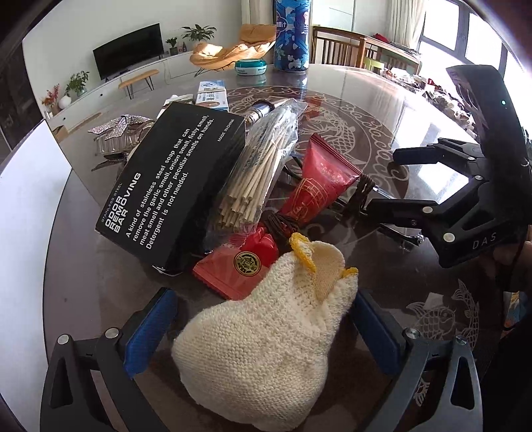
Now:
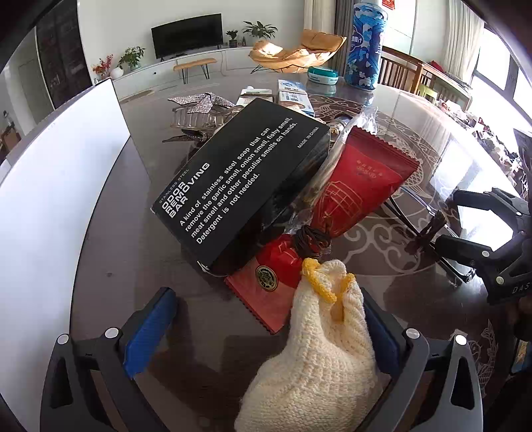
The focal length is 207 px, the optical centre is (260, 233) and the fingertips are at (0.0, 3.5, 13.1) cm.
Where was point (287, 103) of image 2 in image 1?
[203, 104]
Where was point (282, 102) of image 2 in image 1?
[199, 104]
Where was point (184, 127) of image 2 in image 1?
[106, 153]
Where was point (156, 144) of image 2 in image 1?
[92, 172]
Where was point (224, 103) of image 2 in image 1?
[140, 121]
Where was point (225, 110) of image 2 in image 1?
[138, 128]
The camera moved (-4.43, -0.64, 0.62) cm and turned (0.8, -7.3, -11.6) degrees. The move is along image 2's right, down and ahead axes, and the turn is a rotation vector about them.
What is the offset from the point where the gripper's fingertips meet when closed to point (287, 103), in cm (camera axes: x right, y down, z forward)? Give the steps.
In image 1: (203, 104)
Lens distortion: too large to triangulate
Depth ≈ 21.6 cm
Right of the camera ≈ 3.3 cm
Down from the camera ≈ -15.9 cm
Offset = (right, down, depth) - fingertips = (3.3, -15.9, 21.6) - (0.0, 3.5, 13.1) = (3.3, -19.4, 8.5) cm
Between the fingers? no
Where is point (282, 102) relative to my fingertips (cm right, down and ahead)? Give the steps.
In image 1: (199, 104)
Lens distortion: too large to triangulate
Depth ≈ 21.8 cm
Right of the camera ≈ 2.8 cm
Down from the camera ≈ -16.3 cm
Offset = (right, down, depth) - fingertips = (2.8, -16.3, 21.8) - (0.0, 3.5, 13.1) = (2.8, -19.8, 8.7) cm
Between the fingers? no
